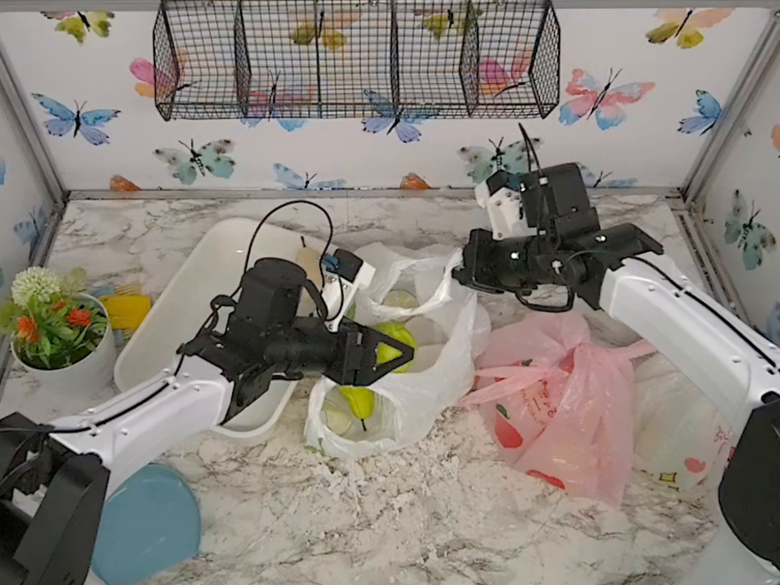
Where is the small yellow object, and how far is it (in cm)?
(125, 311), 110.2 cm
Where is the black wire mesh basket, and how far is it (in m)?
(211, 47), 0.998 m
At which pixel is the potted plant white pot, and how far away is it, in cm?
(51, 320), 85.6 cm
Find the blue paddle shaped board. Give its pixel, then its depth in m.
(167, 518), 0.862 m
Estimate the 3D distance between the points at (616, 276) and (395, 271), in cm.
30.3
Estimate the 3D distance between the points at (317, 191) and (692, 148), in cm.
67.9
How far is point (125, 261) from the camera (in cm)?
114.2
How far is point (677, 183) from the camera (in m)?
1.274
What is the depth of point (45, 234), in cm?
123.9
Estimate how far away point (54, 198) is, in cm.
124.4
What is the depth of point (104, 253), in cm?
115.9
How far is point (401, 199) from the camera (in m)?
1.239
